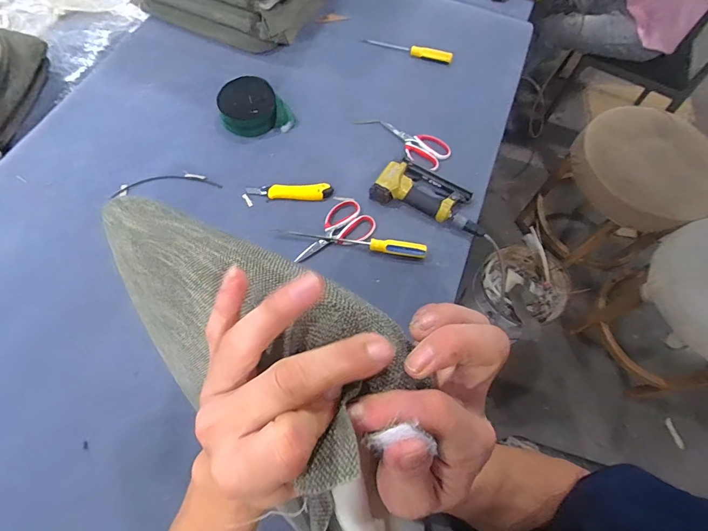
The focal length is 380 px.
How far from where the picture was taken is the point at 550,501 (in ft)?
1.075

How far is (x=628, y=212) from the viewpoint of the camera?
1.087 m

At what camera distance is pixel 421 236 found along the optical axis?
0.807 metres

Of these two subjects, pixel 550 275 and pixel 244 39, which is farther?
pixel 550 275

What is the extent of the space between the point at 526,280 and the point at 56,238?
4.309 ft

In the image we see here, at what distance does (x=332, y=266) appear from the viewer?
2.557ft

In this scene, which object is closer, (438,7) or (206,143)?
(206,143)

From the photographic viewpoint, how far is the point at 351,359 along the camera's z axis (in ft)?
0.573

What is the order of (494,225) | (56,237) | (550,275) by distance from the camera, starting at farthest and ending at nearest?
(494,225) > (550,275) > (56,237)

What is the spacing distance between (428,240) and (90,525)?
2.426ft

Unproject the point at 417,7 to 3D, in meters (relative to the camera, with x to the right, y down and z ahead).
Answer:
(0.173, -0.705, 1.049)

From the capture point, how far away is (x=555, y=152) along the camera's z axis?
1730mm

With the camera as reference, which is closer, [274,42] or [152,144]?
[152,144]

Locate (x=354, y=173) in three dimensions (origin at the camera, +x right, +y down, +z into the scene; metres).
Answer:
(0.002, -0.209, 0.873)

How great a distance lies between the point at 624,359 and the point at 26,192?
163.4 centimetres

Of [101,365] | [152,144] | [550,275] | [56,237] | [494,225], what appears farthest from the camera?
[494,225]

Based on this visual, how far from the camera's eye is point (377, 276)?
0.770 metres

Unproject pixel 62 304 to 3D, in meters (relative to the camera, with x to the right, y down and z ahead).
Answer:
(-0.536, 0.072, 0.708)

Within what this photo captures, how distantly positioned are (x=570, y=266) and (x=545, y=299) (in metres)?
0.248

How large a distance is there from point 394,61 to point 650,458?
1.495m

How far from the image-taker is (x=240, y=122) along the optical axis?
2.900ft

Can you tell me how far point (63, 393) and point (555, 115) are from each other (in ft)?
7.433

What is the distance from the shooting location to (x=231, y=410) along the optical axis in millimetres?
175
